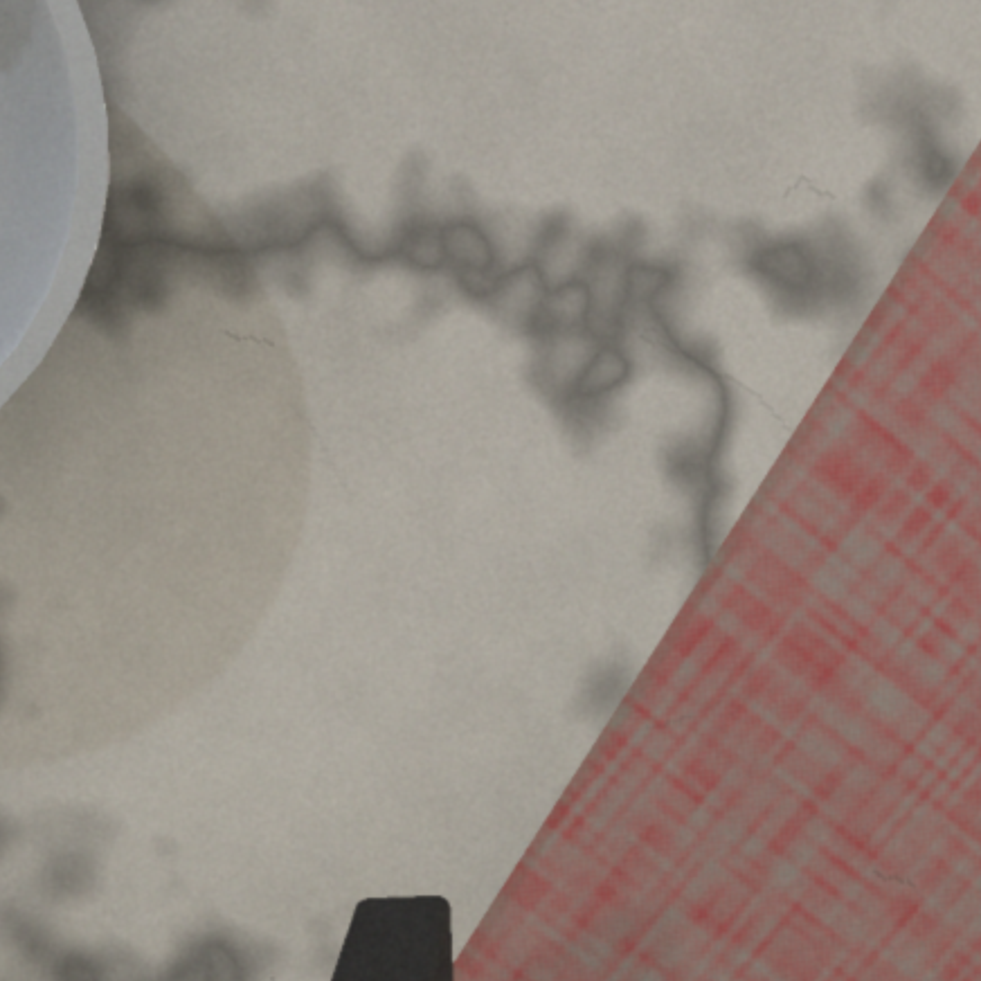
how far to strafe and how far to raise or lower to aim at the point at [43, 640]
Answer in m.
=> Left by 0.096 m / up by 0.020 m.
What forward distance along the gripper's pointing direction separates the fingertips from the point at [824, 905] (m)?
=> 0.050 m.
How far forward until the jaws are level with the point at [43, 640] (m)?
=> 0.045 m.
